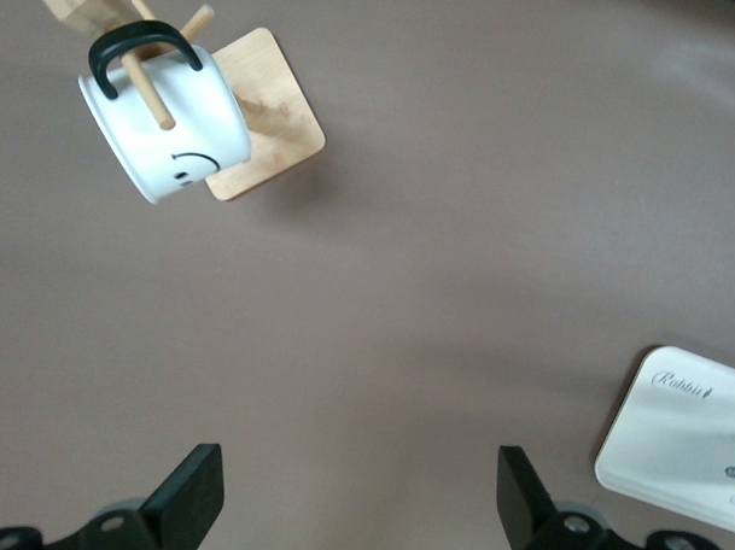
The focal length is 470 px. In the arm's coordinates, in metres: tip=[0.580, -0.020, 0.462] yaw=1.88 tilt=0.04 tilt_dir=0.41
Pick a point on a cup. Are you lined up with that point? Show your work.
Cup: pixel (208, 141)
Spot straight below the gripper: (381, 297)
Offset right in the picture ≈ -0.114 m
Offset up in the picture ≈ 0.151 m
Picture right, in the arm's axes = (cos(yaw), sin(yaw)) = (cos(1.88), sin(1.88)) = (-0.304, 0.953)
Picture up, in the arm's axes = (-sin(yaw), cos(yaw)) = (-0.953, -0.304)
Move = offset right * picture right + offset up * picture up = -0.114 * (-0.304, 0.953) + 0.151 * (-0.953, -0.304) = (-0.109, -0.155) m
Target = tip + move = (0.580, -0.020) + (-0.109, -0.155) = (0.471, -0.175) m
Length of the move = sqrt((-0.109)^2 + (-0.155)^2) = 0.189 m
Lined up (within 0.02 m)? 0.189 >= 0.02, so no
